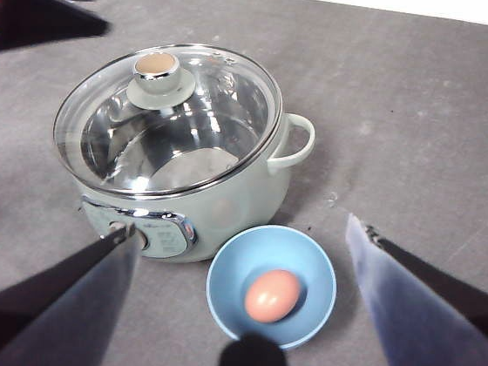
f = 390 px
Would the pot at (248,194) remain out of reach after the fingertips travel 0.34 meters straight toward it?
No.
Relative to the gripper's fingertips, which is closer, the egg at (272,295) or the lid at (223,116)?
The egg.
Say right or left: where are the gripper jaws relative to the blue bowl at (223,284) in the photo?
Right.
To reach the blue bowl at (223,284), which vertical direction in the picture must the pot at (248,194) travel?
Down.
